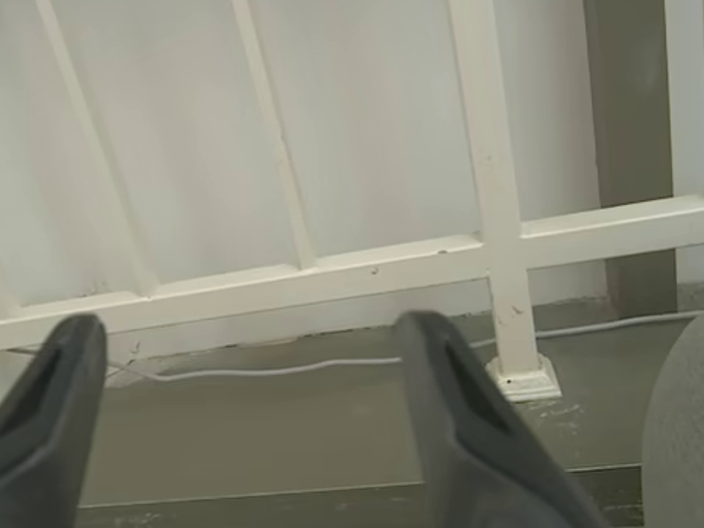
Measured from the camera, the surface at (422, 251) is 78.0cm away.
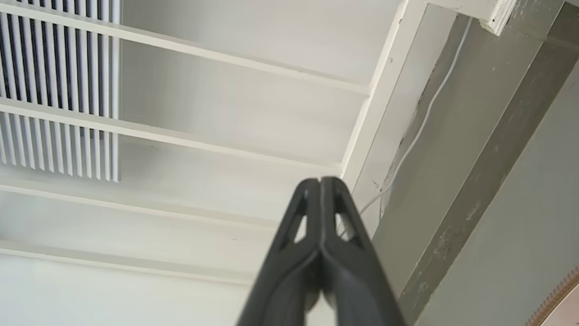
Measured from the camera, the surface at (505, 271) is 66.0cm away.
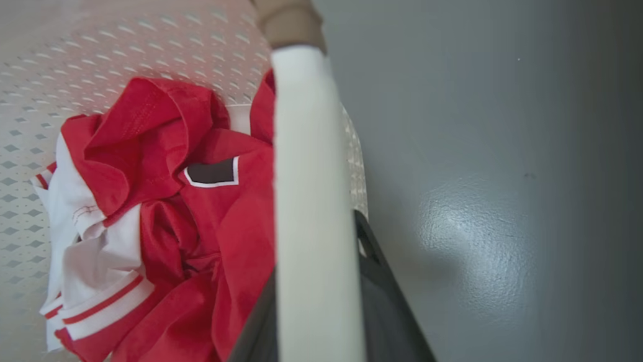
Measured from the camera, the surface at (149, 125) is 18.5cm away.
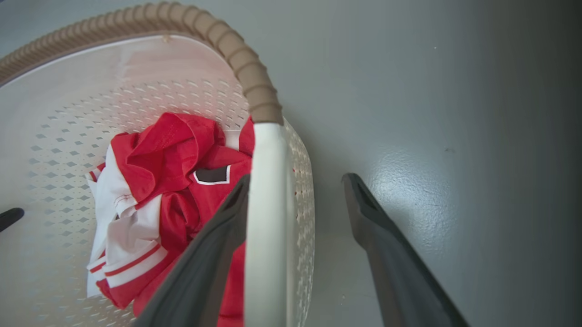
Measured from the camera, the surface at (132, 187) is 17.1cm away.
